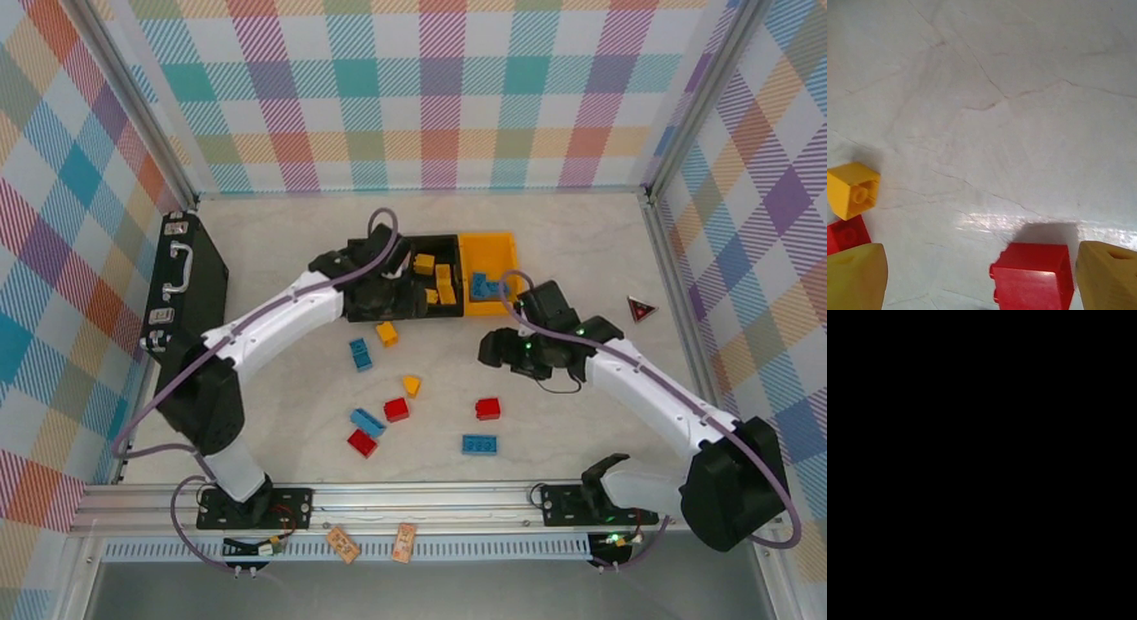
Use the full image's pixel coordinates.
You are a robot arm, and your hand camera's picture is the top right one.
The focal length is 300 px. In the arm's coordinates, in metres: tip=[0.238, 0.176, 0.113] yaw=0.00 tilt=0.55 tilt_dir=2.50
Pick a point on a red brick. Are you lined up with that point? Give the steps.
Red brick: at (1033, 281)
Spot straight below the gripper: (1055, 181)
Gap right in the image ~ -0.004 m
Gap up in the image ~ -0.050 m
Image right, in the arm's axes = (cos(yaw), sin(yaw)) = (cos(0.00), sin(0.00)) = (1.000, 0.000)
Image up, in the arm's axes = (-sin(yaw), cos(yaw)) = (0.000, 1.000)
Move = gap right * image right + gap up * image up = -0.004 * (1.000, 0.000) + (-0.050) * (0.000, 1.000) = (-0.004, -0.050) m
Target = tip + move = (0.238, 0.176) + (-0.004, -0.050) = (0.234, 0.126) m
Length of the move = sqrt((-0.004)**2 + (-0.050)**2) = 0.050 m
Lined up (within 0.02 m)? 0.050 >= 0.02, so no
